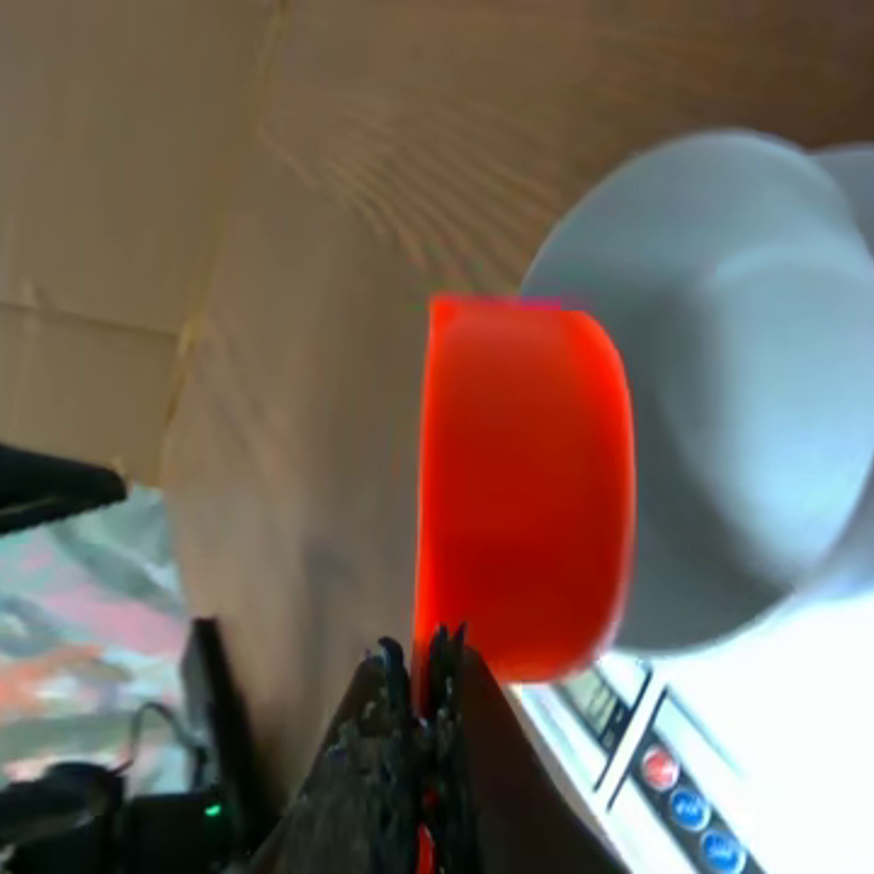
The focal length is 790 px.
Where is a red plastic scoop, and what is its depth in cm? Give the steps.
Pixel: (528, 411)
Edges: (520, 681), (534, 308)
Apparent span = sqrt((534 - 520)**2 + (681 - 308)**2) = 373 px
Real span ~ 5.5 cm
Depth = focal length * real span / apparent span = 790 * 5.5 / 373 = 11.6 cm
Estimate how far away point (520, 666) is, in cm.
11.0
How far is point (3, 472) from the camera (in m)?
0.247
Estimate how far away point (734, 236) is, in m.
0.206
